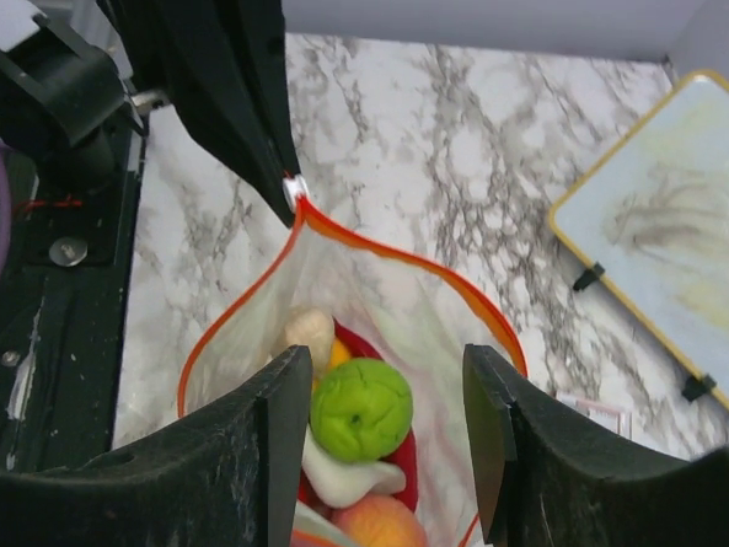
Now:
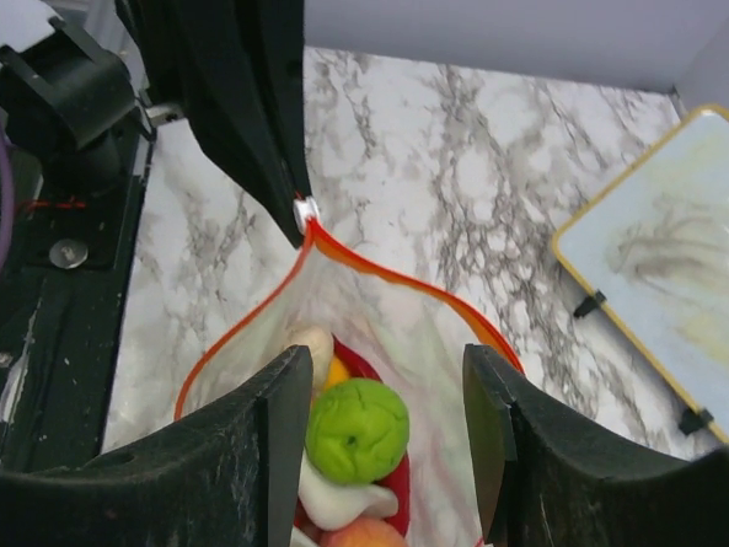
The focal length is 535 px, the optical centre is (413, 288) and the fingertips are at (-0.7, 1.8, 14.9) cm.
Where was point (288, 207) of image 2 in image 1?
[278, 187]
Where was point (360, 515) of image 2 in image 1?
[369, 492]
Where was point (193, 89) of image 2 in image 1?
[176, 73]
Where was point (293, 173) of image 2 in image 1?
[280, 151]
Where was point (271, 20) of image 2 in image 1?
[250, 0]
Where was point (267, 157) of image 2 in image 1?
[252, 136]
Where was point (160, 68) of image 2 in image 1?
[142, 54]
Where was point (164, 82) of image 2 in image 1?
[148, 70]
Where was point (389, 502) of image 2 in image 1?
[396, 478]
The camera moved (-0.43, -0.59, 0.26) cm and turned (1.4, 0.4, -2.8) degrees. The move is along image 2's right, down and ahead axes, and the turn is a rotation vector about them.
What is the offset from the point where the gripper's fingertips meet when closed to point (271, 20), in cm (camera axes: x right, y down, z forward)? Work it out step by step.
Same point in image 1: (250, 0)
Lens distortion: small
With the camera's turn undone = (250, 0) rotated by (-1.4, -0.4, 2.8) degrees = (262, 8)
Disparity in y = 8 - 20 = -12 px
Pixels from centre = 8 - 288 = -280 px
Depth = (focal length * move down - pixels from centre * move ahead) / disparity = (535 * (-0.59) - (-280) * 0.26) / (-12) = (-315.65 - (-72.8)) / (-12) = -242.85 / (-12) = 20.2 cm
Right of the camera: about -5.4 cm
Down from the camera: about -10.3 cm
From the fingertips = (right, down, depth) - fingertips = (-5.4, -10.3, 20.2) - (-0.7, 1.8, 14.9) = (-4.7, -12.1, 5.3) cm
Between the fingers? no
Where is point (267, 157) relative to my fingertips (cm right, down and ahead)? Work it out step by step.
Same point in image 1: (252, 136)
Lens distortion: small, but the parallax is too slight for a reliable depth
Depth: about 23.4 cm
Right of the camera = (x - centre x) * depth / focal length = (267 - 413) * 23.4 / 535 = -6.4 cm
Down from the camera = (y - centre y) * depth / focal length = (157 - 288) * 23.4 / 535 = -5.7 cm
From the fingertips = (right, down, depth) - fingertips = (-6.4, -5.7, 23.4) - (-0.7, 1.8, 14.9) = (-5.7, -7.5, 8.5) cm
Between the fingers? no
